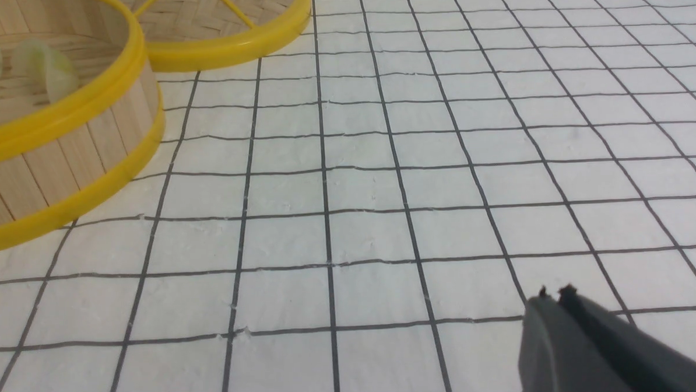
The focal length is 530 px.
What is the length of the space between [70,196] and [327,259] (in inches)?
5.88

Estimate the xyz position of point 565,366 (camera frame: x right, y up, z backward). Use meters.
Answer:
(0.035, -0.028, -0.085)

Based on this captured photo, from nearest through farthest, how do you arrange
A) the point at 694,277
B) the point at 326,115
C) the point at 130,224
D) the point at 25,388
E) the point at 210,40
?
the point at 25,388
the point at 694,277
the point at 130,224
the point at 326,115
the point at 210,40

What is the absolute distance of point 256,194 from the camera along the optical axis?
31.9 centimetres

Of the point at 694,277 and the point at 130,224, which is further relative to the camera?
the point at 130,224

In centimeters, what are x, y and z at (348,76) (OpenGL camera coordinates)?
(0.1, 9.4, -42.1)

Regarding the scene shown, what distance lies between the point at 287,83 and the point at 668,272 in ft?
0.939

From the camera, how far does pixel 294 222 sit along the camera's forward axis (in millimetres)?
301

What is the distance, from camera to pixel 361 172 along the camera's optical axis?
1.093ft

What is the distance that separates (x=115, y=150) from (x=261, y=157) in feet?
0.284

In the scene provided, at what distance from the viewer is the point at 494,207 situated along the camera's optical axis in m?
0.309

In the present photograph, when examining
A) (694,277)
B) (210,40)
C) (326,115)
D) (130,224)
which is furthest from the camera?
(210,40)

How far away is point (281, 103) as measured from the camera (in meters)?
0.394

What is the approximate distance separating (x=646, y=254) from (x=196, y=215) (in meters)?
0.248

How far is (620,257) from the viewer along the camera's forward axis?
279mm

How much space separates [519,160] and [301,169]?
0.459ft

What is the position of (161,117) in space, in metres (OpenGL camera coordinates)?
(-0.127, 0.053, -0.363)

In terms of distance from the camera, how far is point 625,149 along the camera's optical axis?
34.9 cm

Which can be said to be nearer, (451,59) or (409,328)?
(409,328)

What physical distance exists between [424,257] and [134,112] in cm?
19.3

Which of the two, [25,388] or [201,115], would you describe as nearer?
[25,388]

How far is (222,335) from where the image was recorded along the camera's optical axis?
0.246 metres

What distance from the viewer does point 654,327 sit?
9.74 inches
